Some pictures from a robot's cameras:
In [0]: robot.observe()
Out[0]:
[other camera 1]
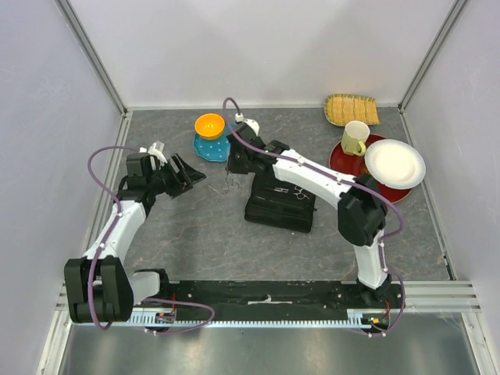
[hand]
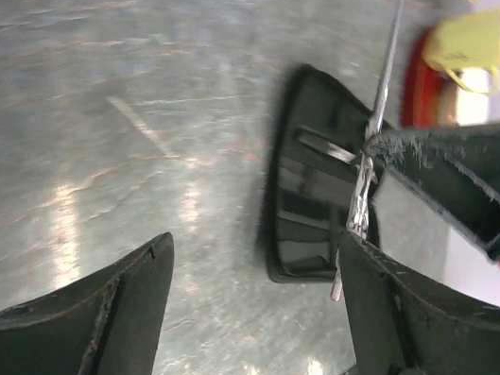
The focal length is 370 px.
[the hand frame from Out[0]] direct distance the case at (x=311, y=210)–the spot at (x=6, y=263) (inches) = 11
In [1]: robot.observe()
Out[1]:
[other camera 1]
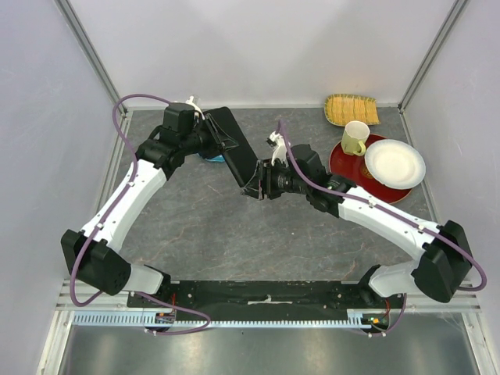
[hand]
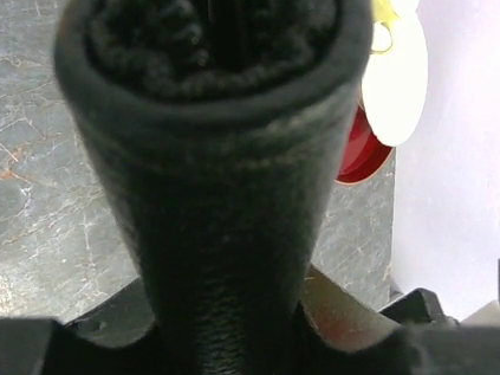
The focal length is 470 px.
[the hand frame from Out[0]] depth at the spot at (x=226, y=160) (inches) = 12
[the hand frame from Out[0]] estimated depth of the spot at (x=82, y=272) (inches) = 9
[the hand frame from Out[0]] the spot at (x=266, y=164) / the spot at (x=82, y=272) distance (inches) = 7
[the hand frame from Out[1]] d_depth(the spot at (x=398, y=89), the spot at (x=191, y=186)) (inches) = 26
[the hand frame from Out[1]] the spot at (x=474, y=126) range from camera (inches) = 29
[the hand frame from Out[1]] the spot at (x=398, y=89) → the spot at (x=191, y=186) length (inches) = 28
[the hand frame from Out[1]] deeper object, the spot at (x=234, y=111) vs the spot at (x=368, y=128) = spot at (x=368, y=128)
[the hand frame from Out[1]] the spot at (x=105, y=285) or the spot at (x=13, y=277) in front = spot at (x=13, y=277)
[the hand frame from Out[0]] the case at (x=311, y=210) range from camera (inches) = 15
